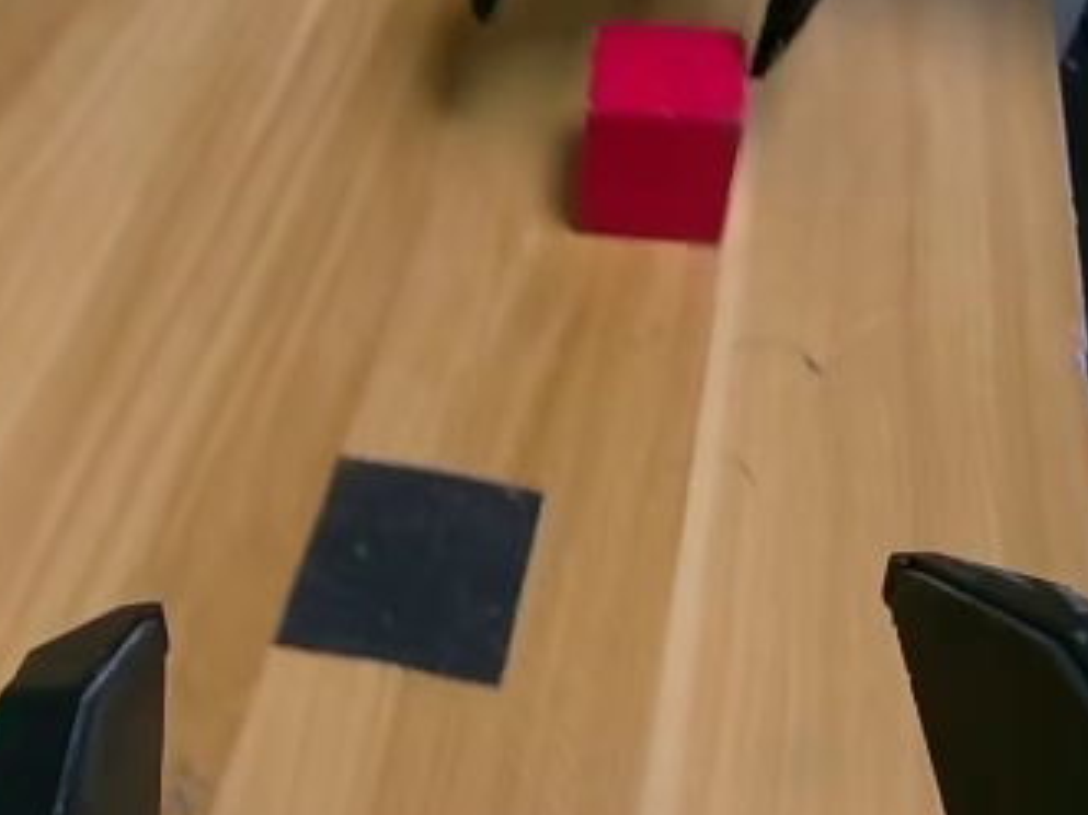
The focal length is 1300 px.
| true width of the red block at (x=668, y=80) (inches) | 1.5 |
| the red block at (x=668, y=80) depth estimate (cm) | 32.7 |
